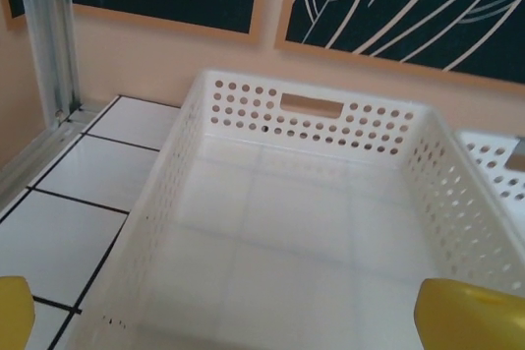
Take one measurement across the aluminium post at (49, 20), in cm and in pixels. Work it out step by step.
Physical size ≈ 5.1 cm
Opposite edges: (27, 24), (72, 16)
Size in the image = √((72 − 27)² + (24 − 16)²) = 46 px
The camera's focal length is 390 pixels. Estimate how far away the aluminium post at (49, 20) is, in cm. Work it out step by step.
Depth = focal length × physical size ÷ size in the image = 390 × 5.1 ÷ 46 = 43.2 cm
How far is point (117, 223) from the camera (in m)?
0.341
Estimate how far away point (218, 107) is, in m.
0.446
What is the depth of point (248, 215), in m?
0.362
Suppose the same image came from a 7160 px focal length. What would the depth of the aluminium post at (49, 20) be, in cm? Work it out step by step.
Depth = focal length × physical size ÷ size in the image = 7160 × 5.1 ÷ 46 = 793.8 cm
